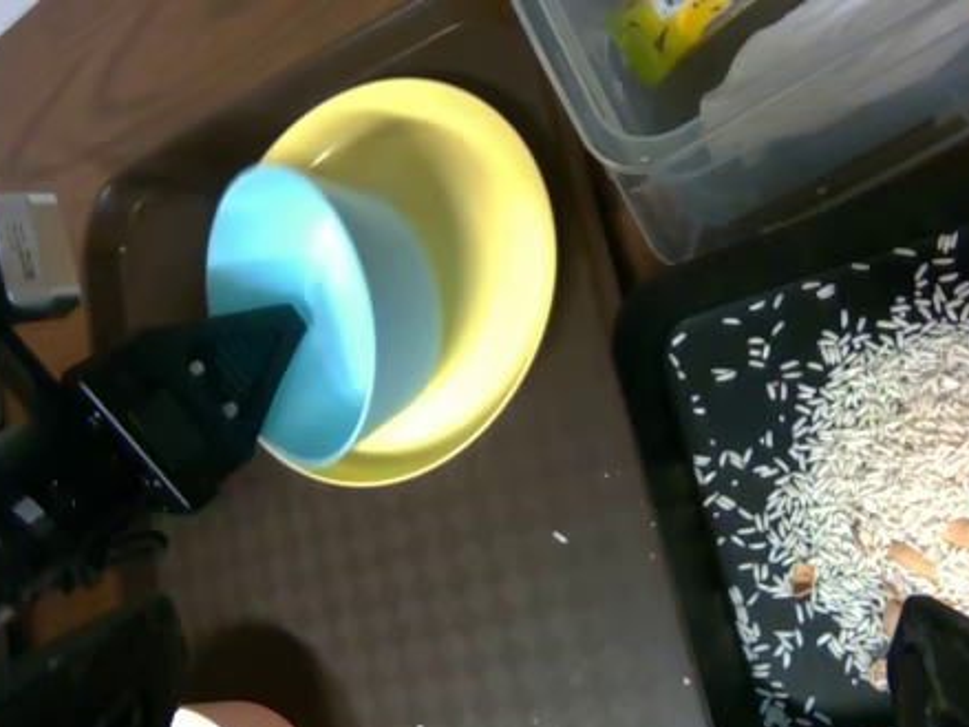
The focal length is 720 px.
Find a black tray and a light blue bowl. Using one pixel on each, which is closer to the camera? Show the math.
Black tray: pixel (899, 217), depth ≈ 25.3 cm
Light blue bowl: pixel (316, 246), depth ≈ 30.9 cm
Comparison: 25.3 < 30.9
Closer to the camera: black tray
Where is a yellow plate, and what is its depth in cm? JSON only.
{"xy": [405, 140], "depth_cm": 33.4}
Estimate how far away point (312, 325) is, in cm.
31.2
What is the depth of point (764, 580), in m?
0.26
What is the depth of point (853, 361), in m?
0.26
